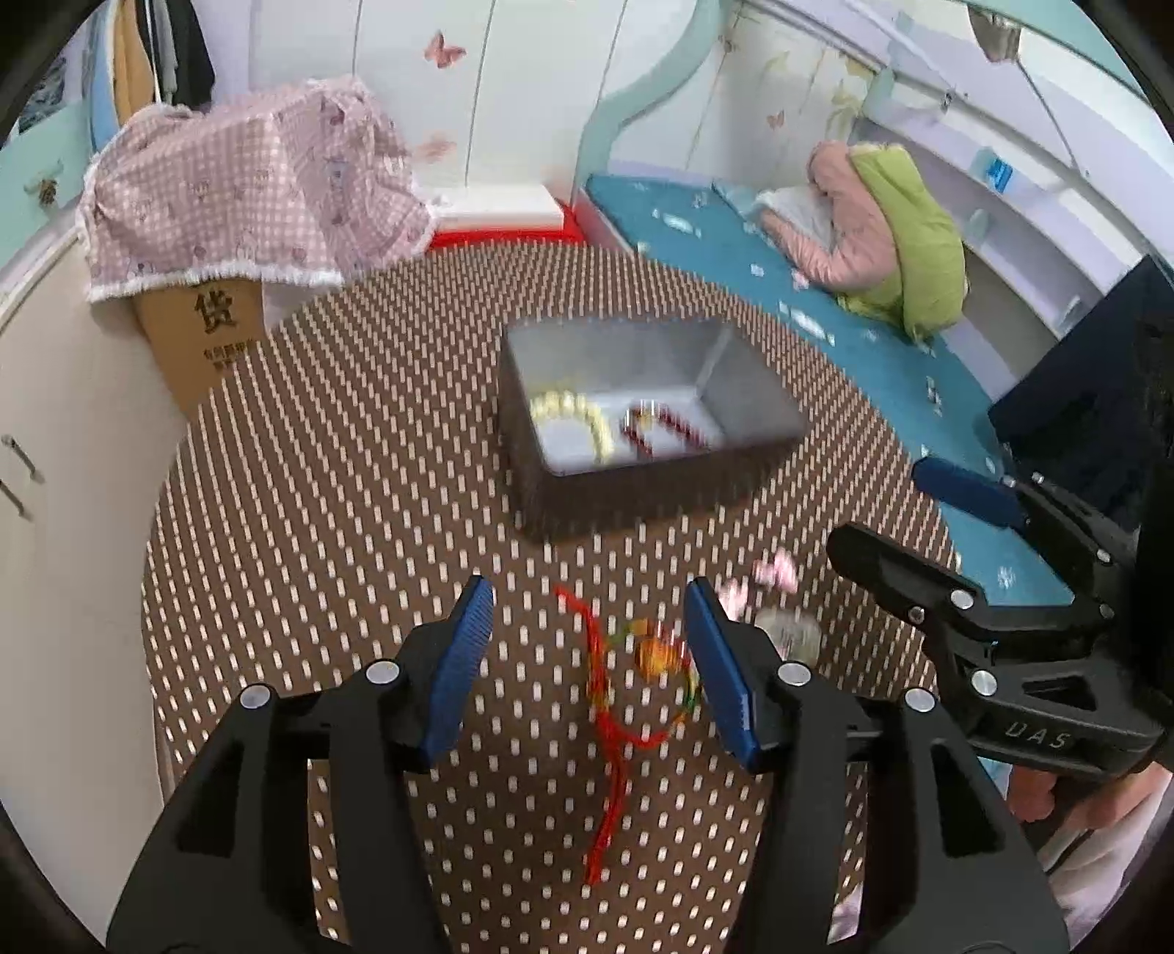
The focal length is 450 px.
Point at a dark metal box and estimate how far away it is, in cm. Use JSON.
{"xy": [698, 369], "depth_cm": 29.0}
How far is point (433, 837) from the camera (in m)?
0.131
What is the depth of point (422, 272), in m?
0.348
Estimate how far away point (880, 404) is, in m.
0.866
